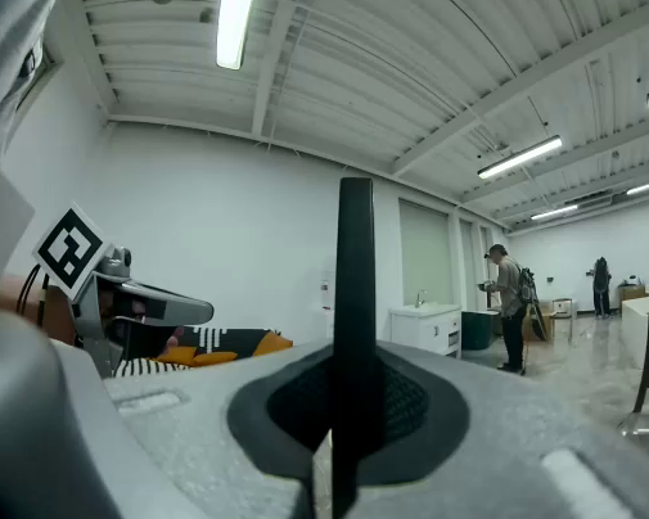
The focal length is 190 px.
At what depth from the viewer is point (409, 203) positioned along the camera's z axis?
3115 mm

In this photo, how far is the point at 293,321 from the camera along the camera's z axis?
2073mm

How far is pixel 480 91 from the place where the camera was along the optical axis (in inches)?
43.69

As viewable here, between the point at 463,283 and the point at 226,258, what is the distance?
3.970 meters

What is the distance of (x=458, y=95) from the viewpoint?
1235 mm

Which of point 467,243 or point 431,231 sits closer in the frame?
point 431,231

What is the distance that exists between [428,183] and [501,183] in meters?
1.396

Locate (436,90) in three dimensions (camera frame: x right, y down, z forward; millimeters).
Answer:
(1030, -1617, 1268)

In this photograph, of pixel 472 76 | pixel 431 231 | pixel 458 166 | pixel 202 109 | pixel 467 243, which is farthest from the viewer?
pixel 467 243

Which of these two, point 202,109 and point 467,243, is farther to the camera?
point 467,243

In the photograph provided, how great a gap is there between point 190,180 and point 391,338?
3.076 meters

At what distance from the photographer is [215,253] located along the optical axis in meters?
1.868

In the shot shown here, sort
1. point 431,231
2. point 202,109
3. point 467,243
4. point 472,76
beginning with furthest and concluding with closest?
point 467,243 → point 431,231 → point 202,109 → point 472,76

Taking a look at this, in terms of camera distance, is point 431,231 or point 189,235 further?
point 431,231

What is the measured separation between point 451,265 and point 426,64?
3415mm

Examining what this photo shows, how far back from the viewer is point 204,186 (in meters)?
1.872

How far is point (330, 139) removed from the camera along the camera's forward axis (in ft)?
7.247

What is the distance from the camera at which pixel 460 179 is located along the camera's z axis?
269.5 centimetres

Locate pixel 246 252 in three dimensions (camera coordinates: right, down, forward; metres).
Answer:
(-0.811, -0.064, 1.978)

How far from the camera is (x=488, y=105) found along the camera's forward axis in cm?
111.1

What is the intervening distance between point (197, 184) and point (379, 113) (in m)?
2.115

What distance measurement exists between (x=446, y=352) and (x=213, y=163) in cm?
373.2

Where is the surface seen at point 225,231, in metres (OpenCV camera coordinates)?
(-1.024, -0.268, 1.922)
